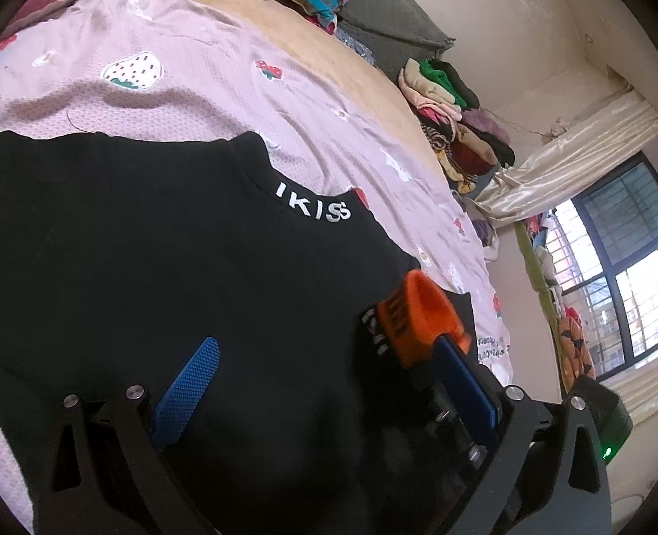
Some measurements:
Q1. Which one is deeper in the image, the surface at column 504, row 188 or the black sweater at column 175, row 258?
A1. the surface at column 504, row 188

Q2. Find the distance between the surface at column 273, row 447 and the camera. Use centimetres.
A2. about 11.9 centimetres

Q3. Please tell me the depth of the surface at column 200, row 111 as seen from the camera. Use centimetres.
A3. about 17.1 centimetres

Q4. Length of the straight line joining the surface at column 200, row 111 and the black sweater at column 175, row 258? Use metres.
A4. about 0.136 metres

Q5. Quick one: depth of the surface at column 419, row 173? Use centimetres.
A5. about 56.7 centimetres

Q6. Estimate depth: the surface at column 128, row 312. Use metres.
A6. about 0.092 metres

